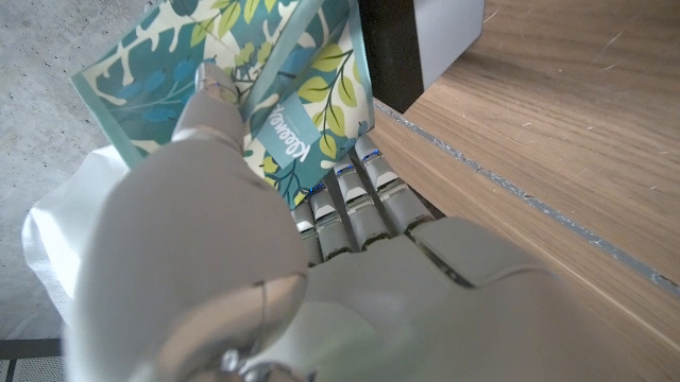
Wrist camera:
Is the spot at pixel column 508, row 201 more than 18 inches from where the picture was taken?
no
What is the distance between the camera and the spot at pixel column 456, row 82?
~9.1 inches
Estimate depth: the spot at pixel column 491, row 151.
~10.2 inches
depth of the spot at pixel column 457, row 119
~10.6 inches
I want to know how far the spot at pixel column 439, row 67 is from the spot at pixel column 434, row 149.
~8.6 inches
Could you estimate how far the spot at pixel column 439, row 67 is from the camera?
~6.5 inches
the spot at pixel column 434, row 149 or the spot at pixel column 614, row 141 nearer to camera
the spot at pixel column 614, row 141
